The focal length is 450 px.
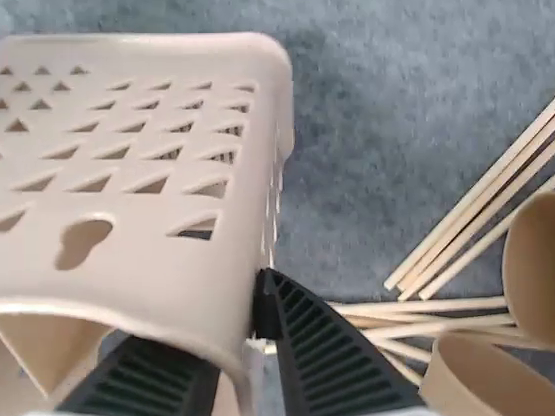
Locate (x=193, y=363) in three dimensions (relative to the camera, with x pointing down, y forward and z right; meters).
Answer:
(0.032, 0.094, -0.017)

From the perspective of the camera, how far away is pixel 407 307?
0.831 feet

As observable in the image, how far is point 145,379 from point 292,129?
0.591 feet

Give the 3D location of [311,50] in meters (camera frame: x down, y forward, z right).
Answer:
(-0.089, 0.258, 0.019)

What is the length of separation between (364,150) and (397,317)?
0.10 meters

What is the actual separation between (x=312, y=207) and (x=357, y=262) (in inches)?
1.59

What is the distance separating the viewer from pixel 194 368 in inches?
3.65

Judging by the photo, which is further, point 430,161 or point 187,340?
point 430,161

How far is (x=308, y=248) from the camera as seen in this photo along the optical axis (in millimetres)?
261

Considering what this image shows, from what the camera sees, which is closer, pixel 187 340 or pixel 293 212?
pixel 187 340

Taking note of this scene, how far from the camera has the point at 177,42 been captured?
21.4 cm

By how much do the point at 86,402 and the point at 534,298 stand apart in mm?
234

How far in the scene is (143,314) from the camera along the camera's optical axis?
0.304 ft

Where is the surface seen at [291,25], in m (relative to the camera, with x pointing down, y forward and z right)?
(-0.104, 0.258, 0.008)

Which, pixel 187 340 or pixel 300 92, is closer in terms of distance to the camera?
pixel 187 340

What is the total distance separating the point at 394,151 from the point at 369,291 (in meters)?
0.08

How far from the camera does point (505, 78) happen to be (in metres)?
0.25

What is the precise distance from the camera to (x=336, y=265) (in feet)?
0.85

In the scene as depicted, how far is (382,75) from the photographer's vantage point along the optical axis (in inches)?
10.11

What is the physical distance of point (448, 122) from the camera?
256 millimetres
